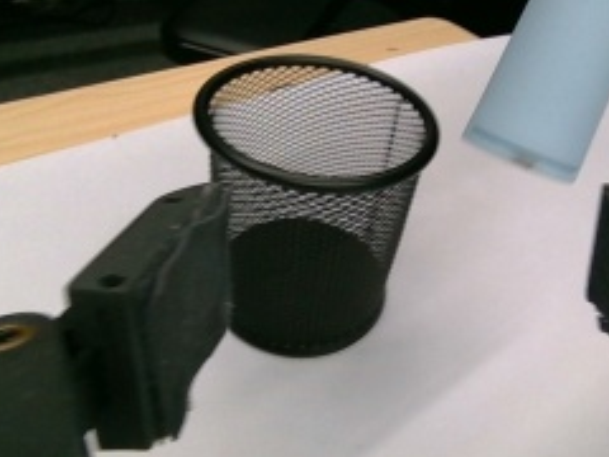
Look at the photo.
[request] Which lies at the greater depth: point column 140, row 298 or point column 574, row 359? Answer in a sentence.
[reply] Between point column 140, row 298 and point column 574, row 359, the greater distance from the camera belongs to point column 574, row 359.
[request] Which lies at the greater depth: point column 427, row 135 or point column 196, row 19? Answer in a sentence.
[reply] Between point column 427, row 135 and point column 196, row 19, the greater distance from the camera belongs to point column 196, row 19.
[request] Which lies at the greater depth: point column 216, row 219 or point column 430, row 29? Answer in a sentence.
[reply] Between point column 216, row 219 and point column 430, row 29, the greater distance from the camera belongs to point column 430, row 29.
